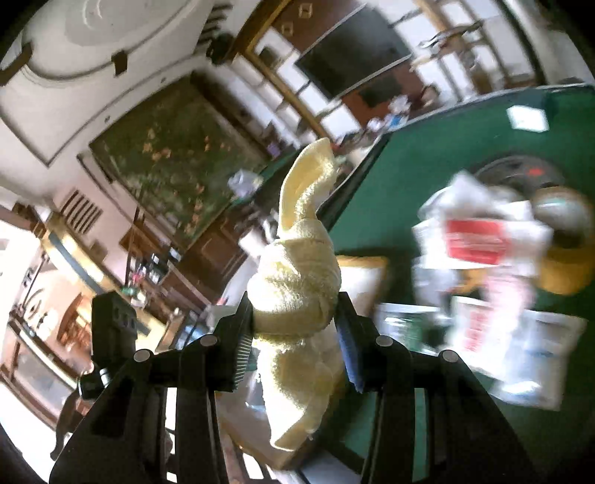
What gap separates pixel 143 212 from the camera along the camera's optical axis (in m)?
2.839

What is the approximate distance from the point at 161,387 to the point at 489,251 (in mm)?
244

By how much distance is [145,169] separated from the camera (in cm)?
278.9

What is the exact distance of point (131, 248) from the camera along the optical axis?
2.842 m

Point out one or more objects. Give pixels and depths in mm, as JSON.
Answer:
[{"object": "knotted yellow towel", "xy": [298, 287], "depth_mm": 108}]

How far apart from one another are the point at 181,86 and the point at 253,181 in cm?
270.5

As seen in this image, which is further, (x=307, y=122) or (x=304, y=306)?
(x=307, y=122)

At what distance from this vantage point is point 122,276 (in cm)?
276.2

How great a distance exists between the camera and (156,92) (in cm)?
260.3

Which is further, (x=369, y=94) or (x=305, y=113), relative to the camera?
(x=305, y=113)

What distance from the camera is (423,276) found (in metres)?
0.268

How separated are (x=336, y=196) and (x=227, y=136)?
3.469 metres

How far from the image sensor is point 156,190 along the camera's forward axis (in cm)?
291.6

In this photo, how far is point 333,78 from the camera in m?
2.292

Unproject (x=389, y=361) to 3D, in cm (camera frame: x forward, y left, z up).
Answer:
(6.5, -3.2, -3.9)

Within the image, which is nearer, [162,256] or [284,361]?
[284,361]

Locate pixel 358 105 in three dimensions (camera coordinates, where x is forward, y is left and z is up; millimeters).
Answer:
(2479, -815, 1792)

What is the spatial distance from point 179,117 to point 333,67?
2.461m
